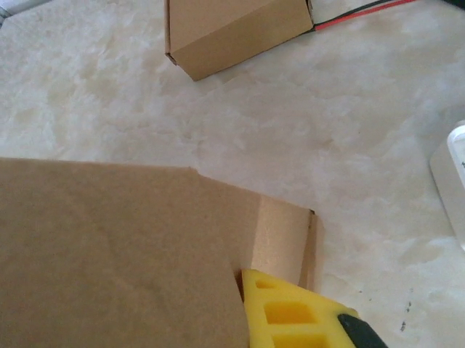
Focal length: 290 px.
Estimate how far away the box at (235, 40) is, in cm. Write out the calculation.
Physical span ≈ 13.3 cm
Edge pixels: (166, 40), (287, 40)
Span in pixels = 287 - 166 = 121 px
Depth = focal length · physical span / span in pixels = 290 · 13.3 / 121 = 31.9 cm
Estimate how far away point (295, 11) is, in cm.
27.4
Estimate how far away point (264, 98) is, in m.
0.30
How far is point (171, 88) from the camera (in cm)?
36.4
